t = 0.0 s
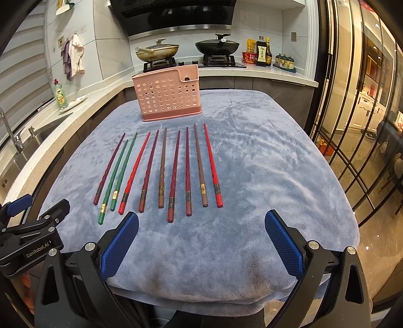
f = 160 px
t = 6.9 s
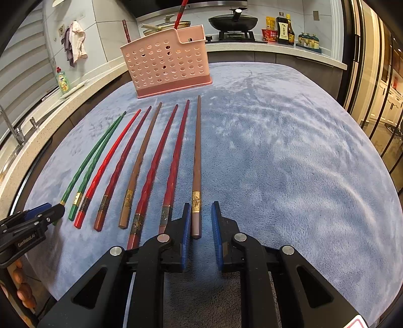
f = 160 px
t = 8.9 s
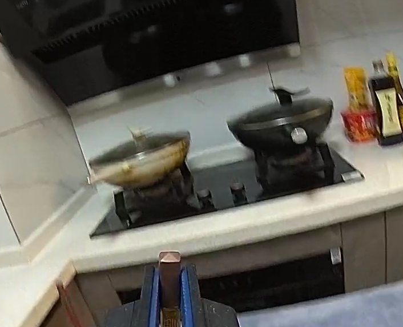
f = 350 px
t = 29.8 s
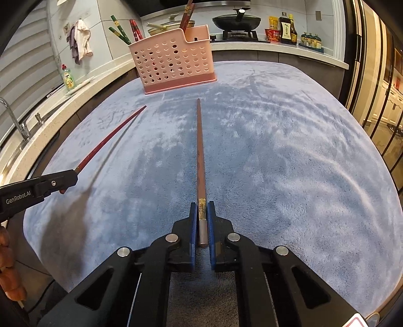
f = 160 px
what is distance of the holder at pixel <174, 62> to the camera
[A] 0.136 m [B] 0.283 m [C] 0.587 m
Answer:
[B] 0.283 m
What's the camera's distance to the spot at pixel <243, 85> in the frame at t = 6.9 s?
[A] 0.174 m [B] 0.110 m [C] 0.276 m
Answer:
[C] 0.276 m
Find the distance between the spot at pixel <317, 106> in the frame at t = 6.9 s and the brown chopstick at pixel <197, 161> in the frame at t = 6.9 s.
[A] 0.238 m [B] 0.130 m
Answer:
[A] 0.238 m
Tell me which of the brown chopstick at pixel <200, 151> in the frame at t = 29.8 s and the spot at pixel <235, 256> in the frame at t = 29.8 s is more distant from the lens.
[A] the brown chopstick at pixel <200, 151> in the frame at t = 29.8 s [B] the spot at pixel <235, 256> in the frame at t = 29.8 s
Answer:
[A] the brown chopstick at pixel <200, 151> in the frame at t = 29.8 s
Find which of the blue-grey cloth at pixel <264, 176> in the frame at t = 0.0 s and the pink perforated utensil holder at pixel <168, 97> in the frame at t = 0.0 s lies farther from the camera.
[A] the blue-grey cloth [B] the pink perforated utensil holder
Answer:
[B] the pink perforated utensil holder
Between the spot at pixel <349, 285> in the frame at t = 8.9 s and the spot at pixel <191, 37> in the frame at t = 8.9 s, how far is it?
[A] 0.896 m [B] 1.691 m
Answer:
[A] 0.896 m
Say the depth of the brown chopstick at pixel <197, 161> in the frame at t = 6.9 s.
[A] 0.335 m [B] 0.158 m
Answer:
[B] 0.158 m
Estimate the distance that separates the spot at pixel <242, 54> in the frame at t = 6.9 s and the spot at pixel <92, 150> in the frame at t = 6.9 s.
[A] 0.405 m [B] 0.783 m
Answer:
[B] 0.783 m
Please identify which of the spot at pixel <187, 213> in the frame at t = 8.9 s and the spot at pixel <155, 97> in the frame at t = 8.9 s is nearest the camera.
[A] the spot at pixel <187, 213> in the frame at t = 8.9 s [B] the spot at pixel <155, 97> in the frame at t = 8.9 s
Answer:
[A] the spot at pixel <187, 213> in the frame at t = 8.9 s
